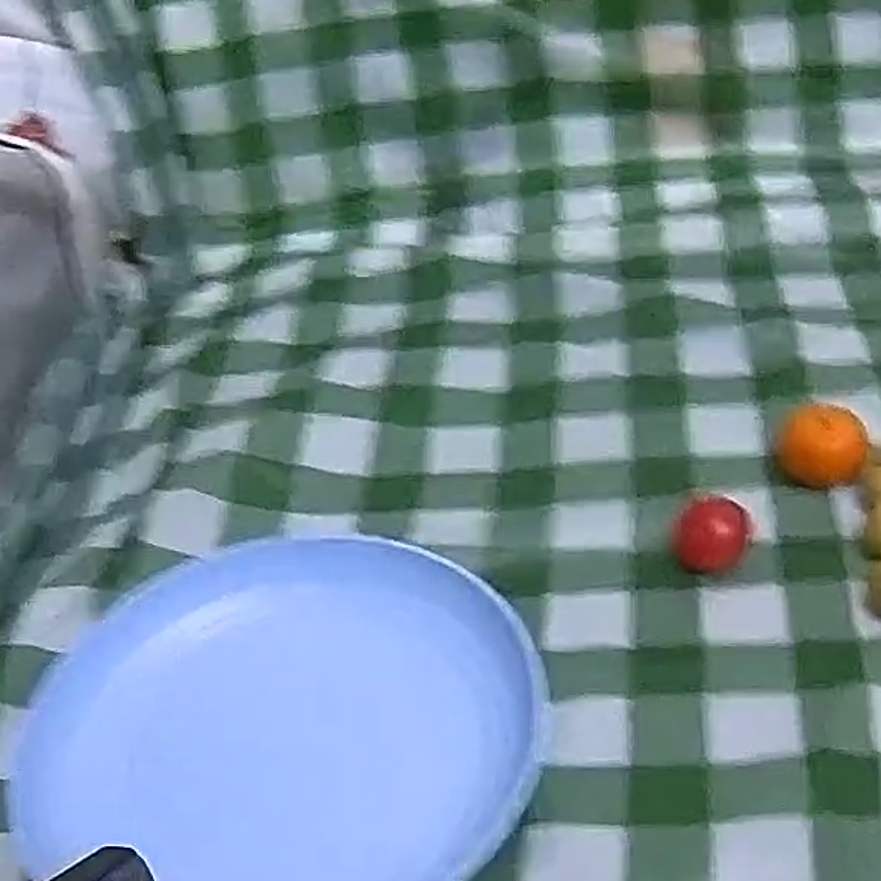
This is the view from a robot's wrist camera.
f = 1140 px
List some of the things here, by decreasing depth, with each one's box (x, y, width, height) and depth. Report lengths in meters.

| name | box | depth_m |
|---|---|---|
| orange fruit | [774, 401, 96, 88] | 0.473 |
| red fruit | [671, 495, 81, 80] | 0.451 |

